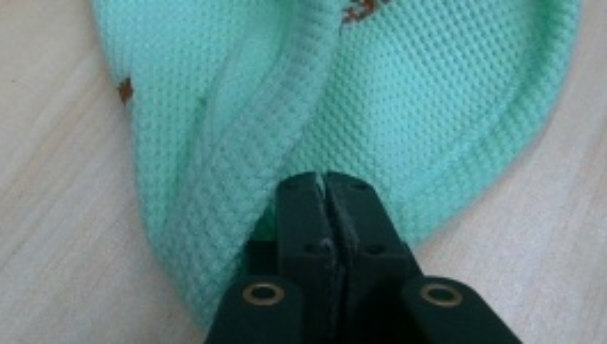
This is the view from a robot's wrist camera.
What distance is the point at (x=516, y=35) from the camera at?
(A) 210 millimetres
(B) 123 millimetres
B
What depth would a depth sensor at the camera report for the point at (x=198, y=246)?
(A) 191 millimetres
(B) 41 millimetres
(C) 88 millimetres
C
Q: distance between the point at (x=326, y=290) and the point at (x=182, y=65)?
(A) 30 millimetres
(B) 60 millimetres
B
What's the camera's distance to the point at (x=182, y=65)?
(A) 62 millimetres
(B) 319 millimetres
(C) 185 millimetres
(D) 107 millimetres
D
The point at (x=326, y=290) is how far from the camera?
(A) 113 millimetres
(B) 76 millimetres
B
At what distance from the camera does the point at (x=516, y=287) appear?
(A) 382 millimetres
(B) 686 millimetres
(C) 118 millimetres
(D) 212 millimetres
C
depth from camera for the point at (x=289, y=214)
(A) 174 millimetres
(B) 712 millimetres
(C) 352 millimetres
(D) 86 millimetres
D
